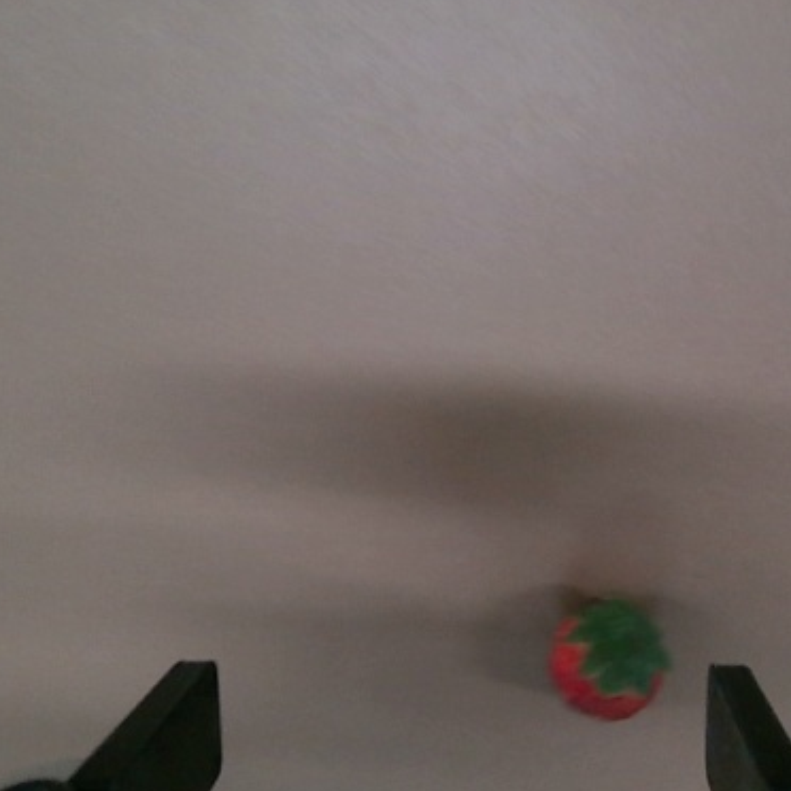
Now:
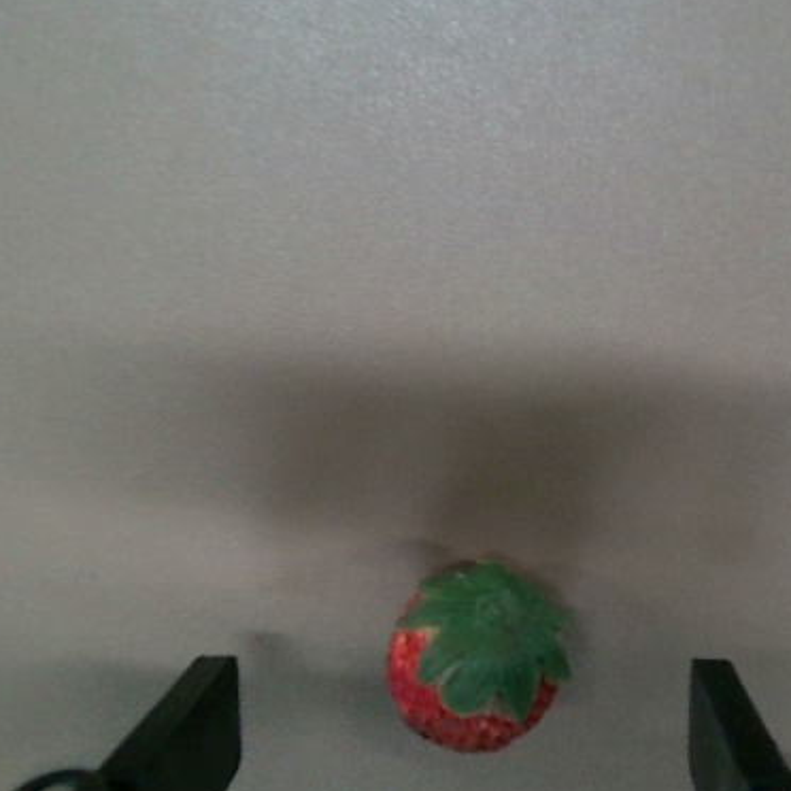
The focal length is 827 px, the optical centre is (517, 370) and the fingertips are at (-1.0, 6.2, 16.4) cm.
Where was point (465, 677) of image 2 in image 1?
[610, 674]
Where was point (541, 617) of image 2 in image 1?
[648, 630]
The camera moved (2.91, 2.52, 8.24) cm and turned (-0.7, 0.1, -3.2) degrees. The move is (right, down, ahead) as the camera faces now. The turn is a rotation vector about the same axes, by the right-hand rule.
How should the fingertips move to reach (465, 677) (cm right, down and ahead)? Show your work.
In image 1: (610, 674)
Lens distortion: small
Corrected for the turn = (610, 674) rotated by (0.7, -0.1, 3.2) degrees = (591, 667)
Parallax in x = 591 - 465 = 126 px
Pixels from centre = 591 - 517 = 74 px
Depth = (focal length × move right - pixels from centre × move ahead) / parallax = (827 × 2.91 - 74 × 8.24) / 126 = (2406.57 - 609.76) / 126 = 1796.81 / 126 = 14.3 cm
Right of the camera = (x - centre x) × depth / focal length = (465 - 517) × 14.3 / 827 = -0.9 cm
Down from the camera = (y - centre y) × depth / focal length = (677 - 370) × 14.3 / 827 = 5.3 cm
Offset = (right, down, depth) - fingertips = (-0.9, 5.3, 14.3) - (-1.0, 6.2, 16.4) = (0.1, -0.9, -2.1) cm
Is that point where the fingertips would close? maybe
